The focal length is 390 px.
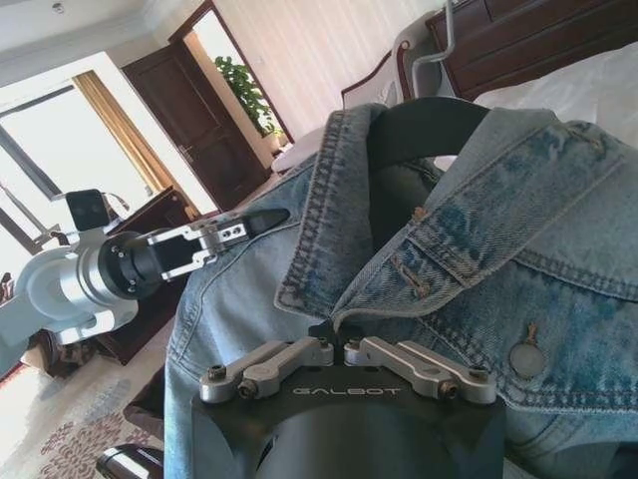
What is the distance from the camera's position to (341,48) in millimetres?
3756

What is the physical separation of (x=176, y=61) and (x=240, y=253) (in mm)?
5165

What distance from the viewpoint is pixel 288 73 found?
4224 mm

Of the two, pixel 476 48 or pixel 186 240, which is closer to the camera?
pixel 186 240

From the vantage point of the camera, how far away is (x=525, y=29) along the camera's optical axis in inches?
99.16

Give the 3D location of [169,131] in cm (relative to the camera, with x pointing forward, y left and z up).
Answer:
(457.4, 169.0, 130.6)

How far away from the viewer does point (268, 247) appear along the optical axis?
0.289 m

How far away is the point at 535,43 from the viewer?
8.319ft

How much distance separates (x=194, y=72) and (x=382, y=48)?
8.150 ft

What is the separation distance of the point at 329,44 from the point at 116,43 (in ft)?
7.727

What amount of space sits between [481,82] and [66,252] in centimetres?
309.3

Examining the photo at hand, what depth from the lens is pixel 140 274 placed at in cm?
36.3

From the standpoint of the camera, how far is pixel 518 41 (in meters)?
2.576

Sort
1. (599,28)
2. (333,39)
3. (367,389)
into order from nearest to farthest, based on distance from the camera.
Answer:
1. (367,389)
2. (599,28)
3. (333,39)

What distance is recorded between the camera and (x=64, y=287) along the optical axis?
386 millimetres

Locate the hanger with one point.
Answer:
(429, 131)

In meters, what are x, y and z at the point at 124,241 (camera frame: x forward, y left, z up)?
(0.374, 0.182, 0.001)

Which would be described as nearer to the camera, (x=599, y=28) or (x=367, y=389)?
(x=367, y=389)
